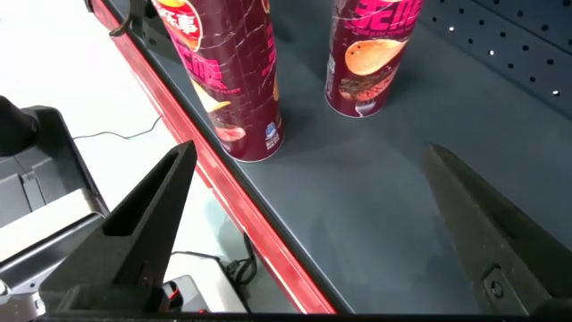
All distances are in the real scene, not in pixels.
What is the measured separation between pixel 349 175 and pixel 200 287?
0.87m

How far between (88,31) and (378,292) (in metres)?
2.13

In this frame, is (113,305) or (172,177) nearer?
(113,305)

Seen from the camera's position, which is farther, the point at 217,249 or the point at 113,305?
the point at 217,249

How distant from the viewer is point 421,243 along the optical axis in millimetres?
239

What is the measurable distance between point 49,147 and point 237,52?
49.5 cm

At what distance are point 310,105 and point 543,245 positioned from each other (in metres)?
0.26

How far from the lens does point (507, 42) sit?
0.965ft

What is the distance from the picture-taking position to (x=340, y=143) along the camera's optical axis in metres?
0.29

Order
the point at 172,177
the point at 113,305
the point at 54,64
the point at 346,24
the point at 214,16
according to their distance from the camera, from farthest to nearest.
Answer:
the point at 54,64 → the point at 346,24 → the point at 214,16 → the point at 172,177 → the point at 113,305

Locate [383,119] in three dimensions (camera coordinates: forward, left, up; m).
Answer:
(0.297, -0.101, 0.042)

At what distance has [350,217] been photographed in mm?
252

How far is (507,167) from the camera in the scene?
0.27m

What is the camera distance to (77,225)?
0.44 meters

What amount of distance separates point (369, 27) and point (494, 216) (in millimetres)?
159

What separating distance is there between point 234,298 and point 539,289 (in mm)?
1006

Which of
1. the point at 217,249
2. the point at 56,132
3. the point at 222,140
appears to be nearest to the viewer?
the point at 222,140

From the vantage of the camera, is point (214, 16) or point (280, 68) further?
point (280, 68)

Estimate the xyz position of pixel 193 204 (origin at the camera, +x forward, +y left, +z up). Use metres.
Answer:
(1.223, 0.377, -0.180)

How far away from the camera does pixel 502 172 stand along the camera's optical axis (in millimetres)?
266

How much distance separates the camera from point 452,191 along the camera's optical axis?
9.3 centimetres

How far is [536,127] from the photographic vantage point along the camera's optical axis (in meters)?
0.29

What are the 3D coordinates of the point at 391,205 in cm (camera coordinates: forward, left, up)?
(25.6, -9.3, -3.8)
